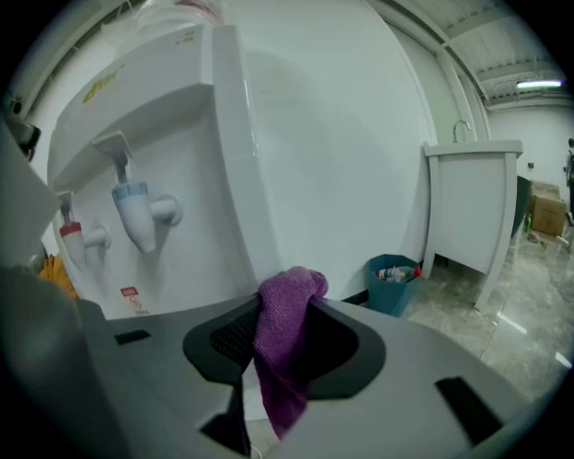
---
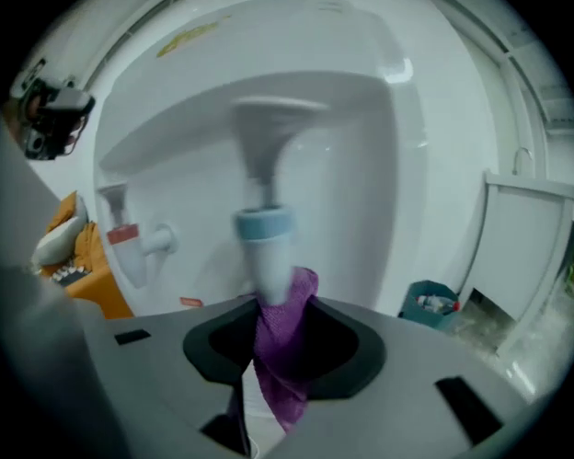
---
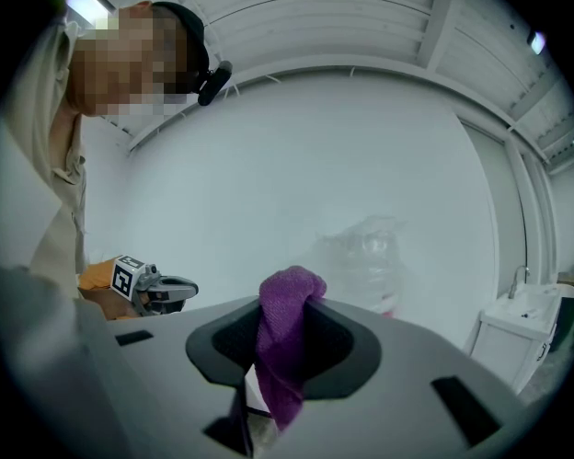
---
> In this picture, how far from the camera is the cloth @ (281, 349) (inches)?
3.3in
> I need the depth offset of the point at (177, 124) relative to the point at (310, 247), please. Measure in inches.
19.8in
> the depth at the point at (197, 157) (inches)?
36.6in
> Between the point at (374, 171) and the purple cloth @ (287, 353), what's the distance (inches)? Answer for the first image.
25.7in
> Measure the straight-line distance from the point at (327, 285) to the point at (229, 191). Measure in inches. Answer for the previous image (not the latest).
4.7in
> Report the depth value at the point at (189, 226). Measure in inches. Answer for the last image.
32.6in
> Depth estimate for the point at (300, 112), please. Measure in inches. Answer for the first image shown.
15.9in
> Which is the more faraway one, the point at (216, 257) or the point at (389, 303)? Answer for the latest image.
The point at (216, 257)
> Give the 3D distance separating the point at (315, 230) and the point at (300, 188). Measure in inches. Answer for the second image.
1.4in
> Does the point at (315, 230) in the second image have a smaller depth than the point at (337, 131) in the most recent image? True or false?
True
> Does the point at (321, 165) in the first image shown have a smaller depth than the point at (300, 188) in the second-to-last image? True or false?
False
